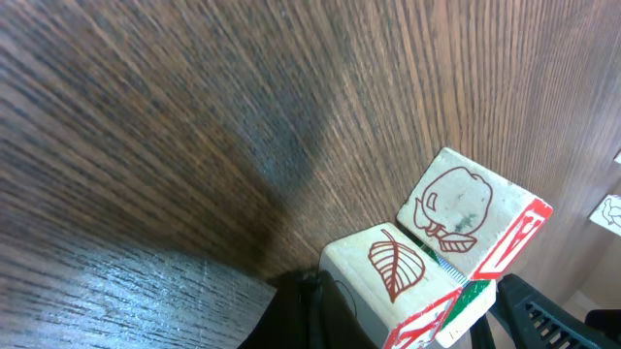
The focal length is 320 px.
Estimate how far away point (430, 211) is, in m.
0.101
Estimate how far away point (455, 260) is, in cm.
9.2
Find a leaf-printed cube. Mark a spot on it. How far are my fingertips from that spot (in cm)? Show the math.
Where the fingertips would meet: pixel (307, 286), depth ~ 9.5 cm
Leaf-printed cube: pixel (400, 291), depth ~ 8.3 cm
Forward = object depth - fingertip depth = 8.3 - 9.5 = -1.2 cm
Right of the fingertips ~ 2.5 cm
Down from the fingertips ~ -0.3 cm
Straight-line distance = sqrt(forward**2 + right**2 + down**2) = sqrt((-1.2)**2 + 2.5**2 + (-0.3)**2) = 2.8 cm
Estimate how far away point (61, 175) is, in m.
0.048
